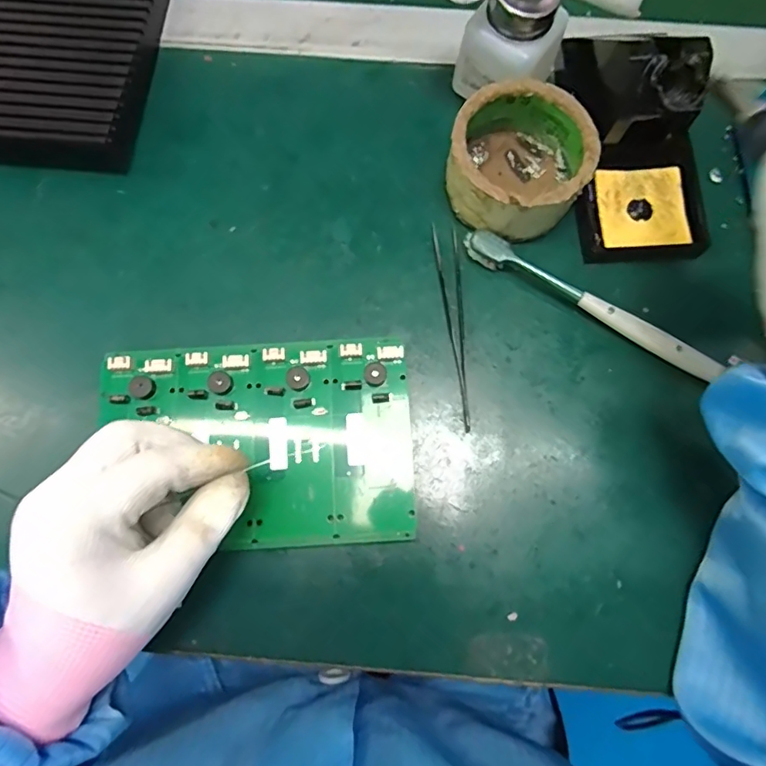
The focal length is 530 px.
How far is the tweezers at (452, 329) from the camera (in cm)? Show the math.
Edge pixels: (434, 225), (464, 430)
Physical span across the line of sight ≈ 12.9 cm
Apparent span = √((464 − 434)² + (430 − 225)²) = 207 px
Depth = focal length × physical span / apparent span = 530 × 12.9 / 207 = 33.0 cm
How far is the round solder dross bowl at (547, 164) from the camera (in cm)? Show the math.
Edge pixels: (520, 78), (520, 241)
Physical span across the line of sight ≈ 10.2 cm
Apparent span = 241 − 78 = 163 px
Depth = focal length × physical span / apparent span = 530 × 10.2 / 163 = 33.2 cm
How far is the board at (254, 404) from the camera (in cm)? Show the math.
Edge pixels: (98, 417), (409, 401)
Physical span across the line of sight ≈ 18.1 cm
Apparent span = √((409 − 98)² + (417 − 401)²) = 311 px
Depth = focal length × physical span / apparent span = 530 × 18.1 / 311 = 30.8 cm
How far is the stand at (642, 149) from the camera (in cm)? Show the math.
Edge pixels: (635, 35), (635, 261)
Physical span across the line of sight ≈ 13.8 cm
Apparent span = 261 − 35 = 226 px
Depth = focal length × physical span / apparent span = 530 × 13.8 / 226 = 32.4 cm
